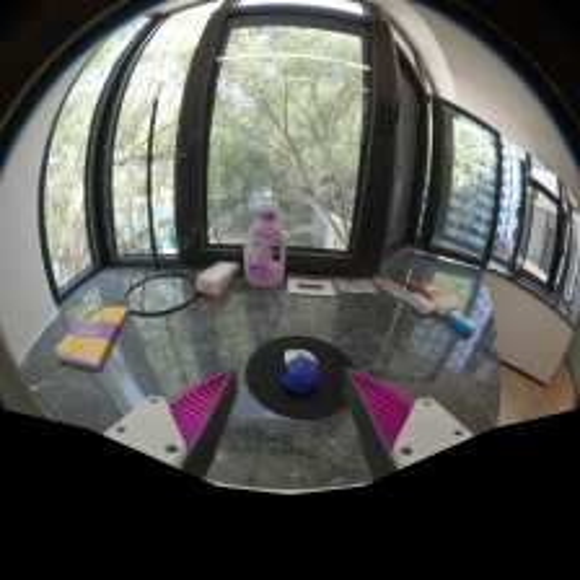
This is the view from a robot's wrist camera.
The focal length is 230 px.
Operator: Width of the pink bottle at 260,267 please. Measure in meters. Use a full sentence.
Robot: To grasp the pink bottle at 260,267, the gripper must open about 0.109 m.
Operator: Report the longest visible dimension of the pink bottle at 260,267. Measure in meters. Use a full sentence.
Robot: In the real world, the longest dimension of the pink bottle at 260,267 is about 0.261 m.
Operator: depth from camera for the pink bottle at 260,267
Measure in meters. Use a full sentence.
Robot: In this image, the depth of the pink bottle at 260,267 is roughly 0.687 m.
